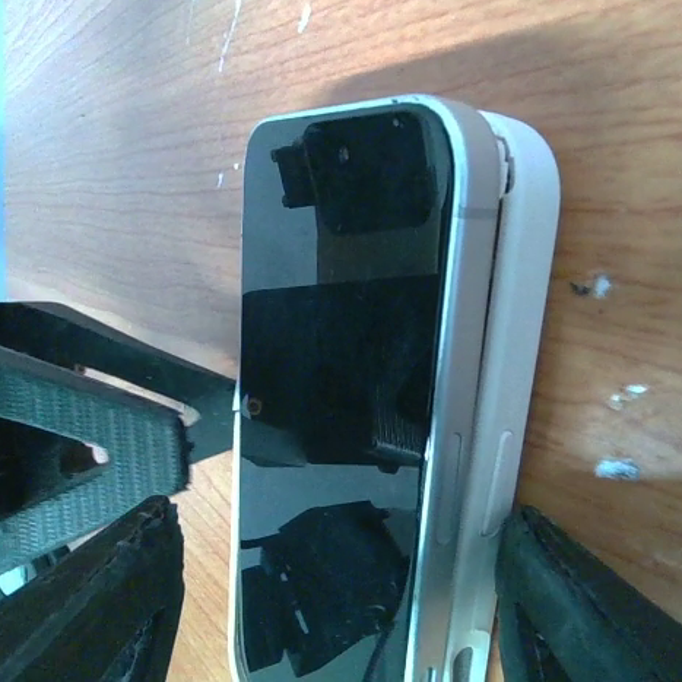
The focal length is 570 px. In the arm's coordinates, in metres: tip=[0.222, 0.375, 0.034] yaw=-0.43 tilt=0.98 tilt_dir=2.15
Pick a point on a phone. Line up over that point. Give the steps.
Phone: at (376, 199)
Spot straight below the gripper: (351, 521)
Offset right in the picture ~ 0.009 m
Offset up in the picture ~ 0.053 m
Picture right, in the arm's axes = (cos(yaw), sin(yaw)) = (cos(-0.43), sin(-0.43)) = (0.909, -0.417)
Picture up, in the arm's axes = (-sin(yaw), cos(yaw)) = (0.417, 0.909)
Move = offset right * picture right + offset up * picture up = 0.009 * (0.909, -0.417) + 0.053 * (0.417, 0.909) = (0.030, 0.044) m
Target = tip + move = (0.222, 0.375) + (0.030, 0.044) = (0.252, 0.419) m
Length of the move = sqrt(0.030**2 + 0.044**2) = 0.053 m
Lined up already (within 0.02 m)? 0.053 >= 0.02, so no
